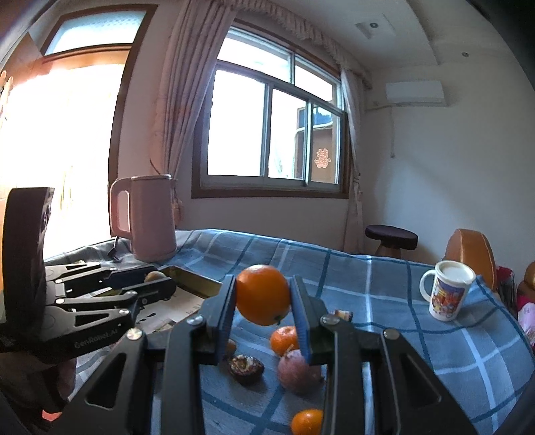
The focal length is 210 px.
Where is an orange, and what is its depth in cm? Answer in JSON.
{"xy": [262, 290], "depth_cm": 11.3}
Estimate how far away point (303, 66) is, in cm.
169.3
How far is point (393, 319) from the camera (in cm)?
28.8
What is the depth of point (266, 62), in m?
1.438
